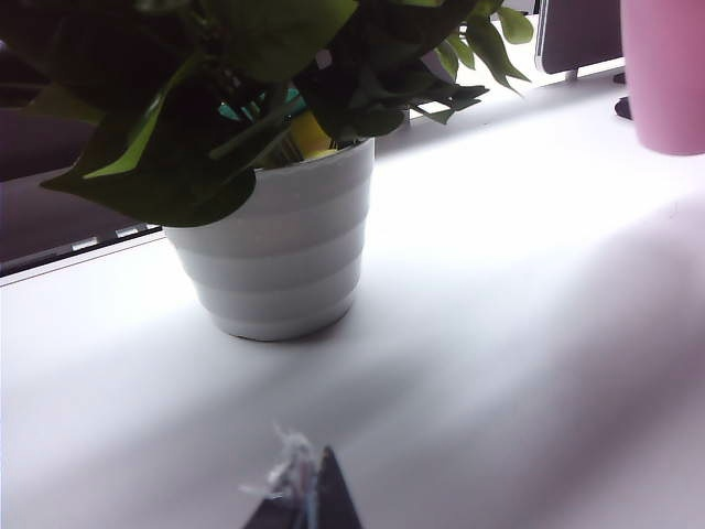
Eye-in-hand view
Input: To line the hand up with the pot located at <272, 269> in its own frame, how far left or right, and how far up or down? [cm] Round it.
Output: Move 5 cm left and 7 cm down.
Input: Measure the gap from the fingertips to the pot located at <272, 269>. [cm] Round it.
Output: I'd put it at 21 cm.
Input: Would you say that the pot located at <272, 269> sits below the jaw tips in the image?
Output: No.
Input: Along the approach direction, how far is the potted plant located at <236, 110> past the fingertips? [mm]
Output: Roughly 163 mm.
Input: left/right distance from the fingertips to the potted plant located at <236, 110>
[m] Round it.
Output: It's 0.05 m left.
